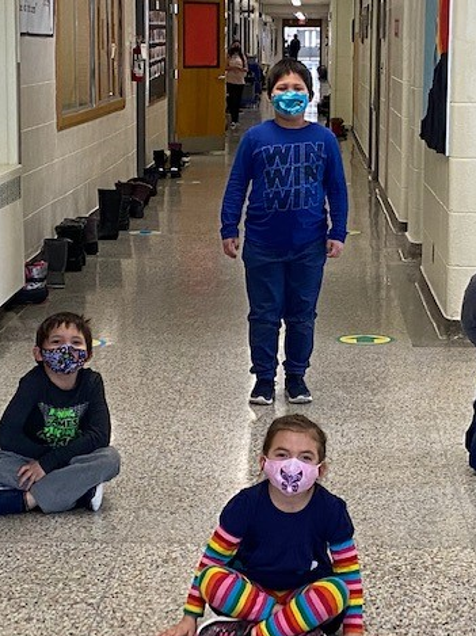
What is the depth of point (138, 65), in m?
13.45
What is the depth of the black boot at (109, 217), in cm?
1079.7
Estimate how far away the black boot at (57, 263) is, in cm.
871.9
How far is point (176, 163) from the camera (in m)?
16.22
